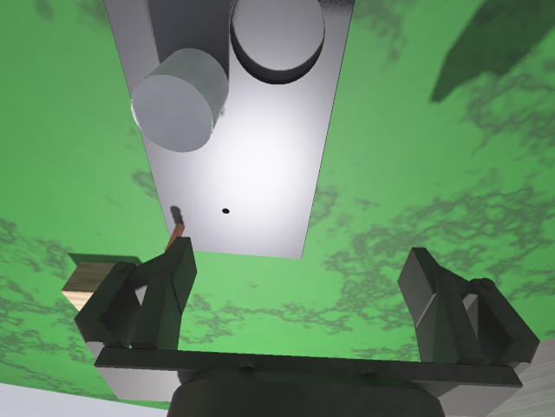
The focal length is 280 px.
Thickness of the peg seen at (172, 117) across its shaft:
0.03 meters
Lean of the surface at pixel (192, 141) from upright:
90°
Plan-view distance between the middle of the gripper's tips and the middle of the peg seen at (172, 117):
0.08 meters
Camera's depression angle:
47°
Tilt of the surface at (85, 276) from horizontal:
90°
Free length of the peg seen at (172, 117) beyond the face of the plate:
0.04 meters
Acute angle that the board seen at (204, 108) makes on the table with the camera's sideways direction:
86°
